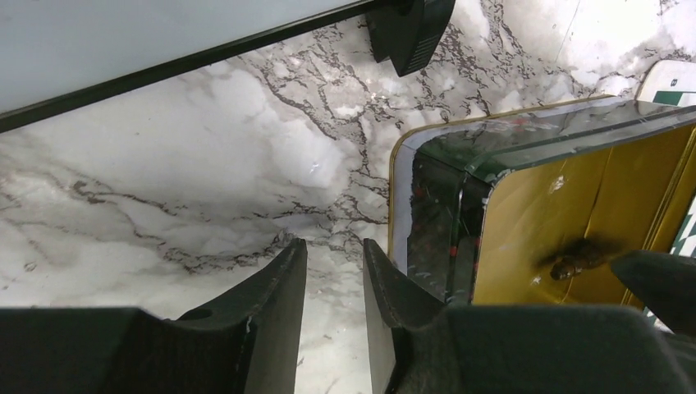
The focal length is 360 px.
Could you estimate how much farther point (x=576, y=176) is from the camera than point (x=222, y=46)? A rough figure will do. about 14 cm
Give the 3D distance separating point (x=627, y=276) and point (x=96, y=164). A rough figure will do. about 21 cm
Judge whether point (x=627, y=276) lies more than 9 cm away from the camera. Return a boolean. true
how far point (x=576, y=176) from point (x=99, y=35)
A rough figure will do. about 26 cm
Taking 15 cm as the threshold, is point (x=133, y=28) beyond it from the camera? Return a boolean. false
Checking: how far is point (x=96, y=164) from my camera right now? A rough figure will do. about 11 cm
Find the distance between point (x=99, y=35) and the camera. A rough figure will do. about 7 cm
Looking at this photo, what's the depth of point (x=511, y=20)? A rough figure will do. about 16 cm
